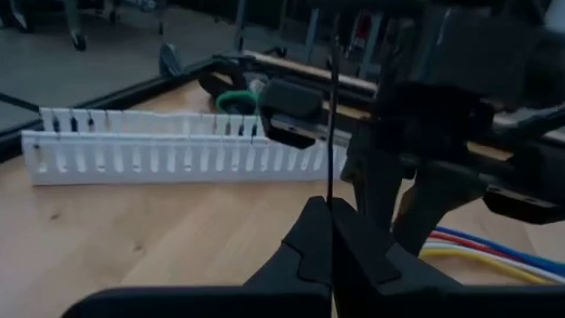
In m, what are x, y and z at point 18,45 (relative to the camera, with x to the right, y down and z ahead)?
(-2.002, -0.861, 2.727)

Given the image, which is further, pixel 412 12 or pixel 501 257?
pixel 501 257

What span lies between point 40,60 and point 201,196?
285.3cm

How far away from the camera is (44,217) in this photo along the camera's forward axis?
0.870 feet

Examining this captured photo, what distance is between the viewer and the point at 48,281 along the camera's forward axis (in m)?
0.219

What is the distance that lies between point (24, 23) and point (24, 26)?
27 mm

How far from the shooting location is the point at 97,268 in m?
0.233

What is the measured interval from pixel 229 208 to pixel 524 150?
221 millimetres

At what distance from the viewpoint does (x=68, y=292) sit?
0.707ft

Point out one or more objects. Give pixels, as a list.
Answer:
- thin black ziptie [331, 118]

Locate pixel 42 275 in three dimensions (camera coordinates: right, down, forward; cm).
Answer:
(-14.7, 7.1, 22.3)

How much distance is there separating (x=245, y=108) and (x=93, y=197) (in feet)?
0.642

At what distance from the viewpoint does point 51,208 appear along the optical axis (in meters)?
0.274

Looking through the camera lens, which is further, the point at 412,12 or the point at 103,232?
the point at 103,232

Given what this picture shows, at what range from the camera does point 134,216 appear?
11.03 inches

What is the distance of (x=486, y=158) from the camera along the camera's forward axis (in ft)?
0.630

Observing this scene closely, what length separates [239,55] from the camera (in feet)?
2.117
